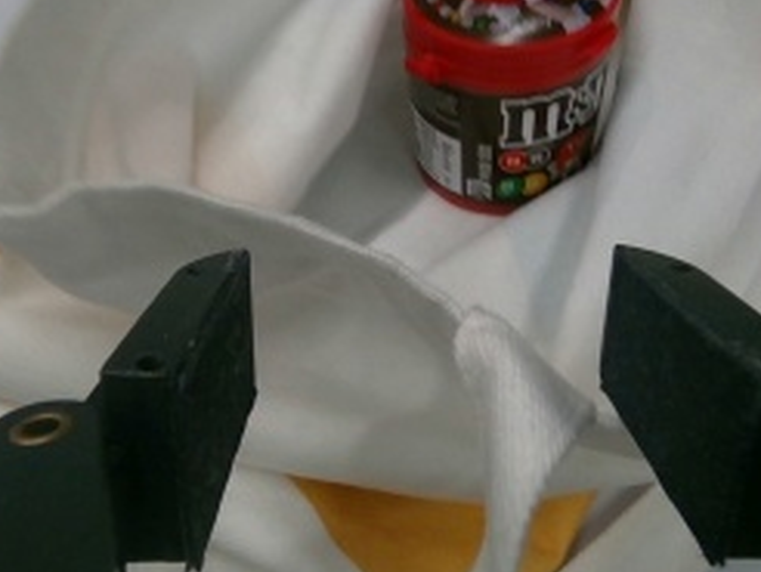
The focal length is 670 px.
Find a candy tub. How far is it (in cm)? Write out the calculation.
Position in the image: (511, 66)
Edge pixels: (406, 69), (617, 69)
Size in the image = 617 - 406 = 211 px
Real size ≈ 6.3 cm
Distance from the camera = focal length × real size / size in the image = 670 × 6.3 / 211 = 20.0 cm
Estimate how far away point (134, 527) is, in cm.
7.2
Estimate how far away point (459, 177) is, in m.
0.23
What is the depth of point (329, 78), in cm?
20.0
